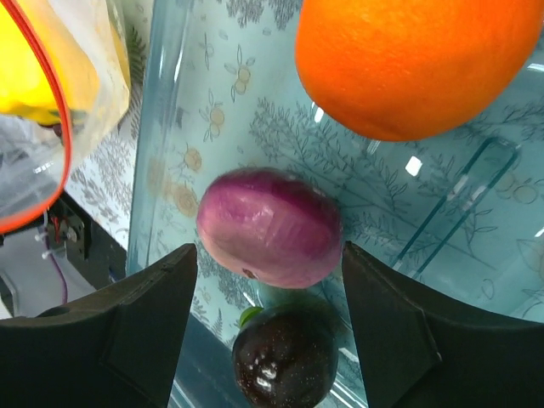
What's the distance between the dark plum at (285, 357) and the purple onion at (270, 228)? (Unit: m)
0.083
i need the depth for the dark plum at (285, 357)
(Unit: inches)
7.3
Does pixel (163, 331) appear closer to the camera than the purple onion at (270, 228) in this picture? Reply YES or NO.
YES
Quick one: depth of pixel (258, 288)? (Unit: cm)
25.8
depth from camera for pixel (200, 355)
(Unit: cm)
34.3
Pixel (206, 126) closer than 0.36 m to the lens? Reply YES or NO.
YES
